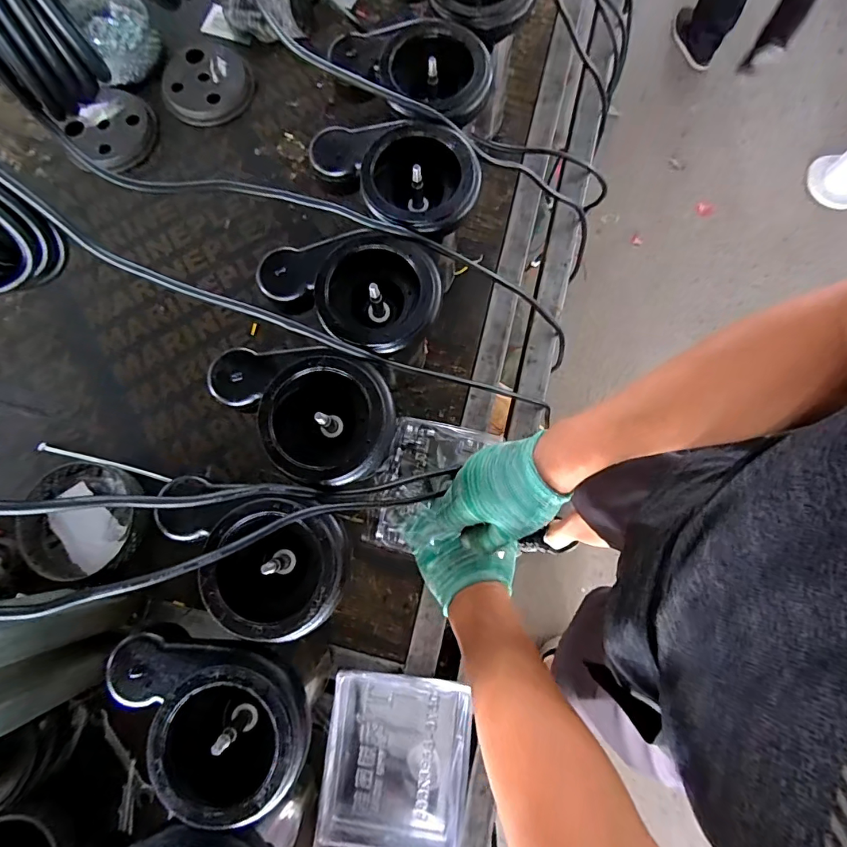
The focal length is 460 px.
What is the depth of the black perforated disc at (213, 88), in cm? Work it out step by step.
Opposite edges: (161, 82), (254, 82)
Actual span: about 13.7 cm
Span in the image = 254 - 161 = 93 px
Distance = focal length * actual span / span in the image = 460 * 13.7 / 93 = 67.8 cm
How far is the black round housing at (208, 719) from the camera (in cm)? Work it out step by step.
Opposite edges: (110, 695), (306, 695)
Actual span: about 16.0 cm
Span in the image = 306 - 110 = 196 px
Distance = focal length * actual span / span in the image = 460 * 16.0 / 196 = 37.6 cm
